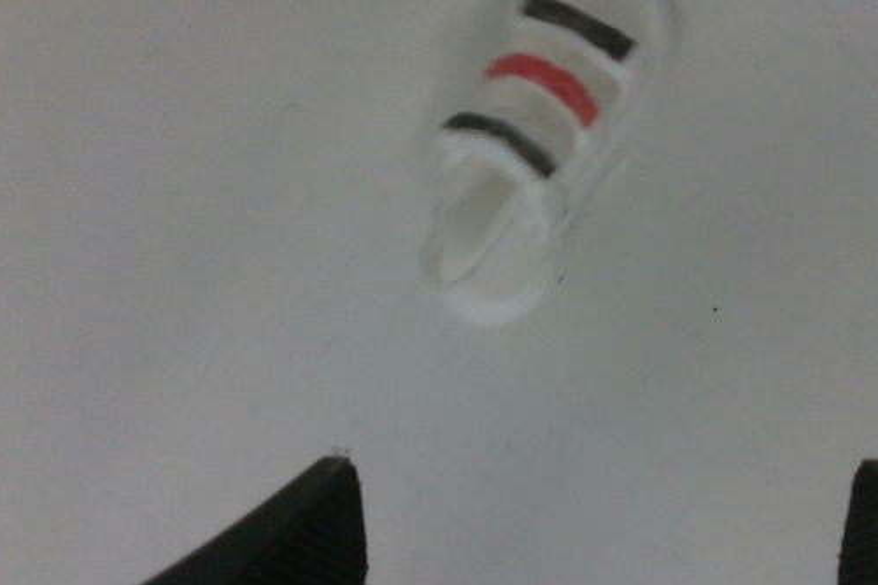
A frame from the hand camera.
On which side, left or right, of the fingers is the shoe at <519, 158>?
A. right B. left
B.
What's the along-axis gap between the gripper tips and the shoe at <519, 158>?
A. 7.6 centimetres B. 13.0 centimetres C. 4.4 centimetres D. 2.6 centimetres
B.
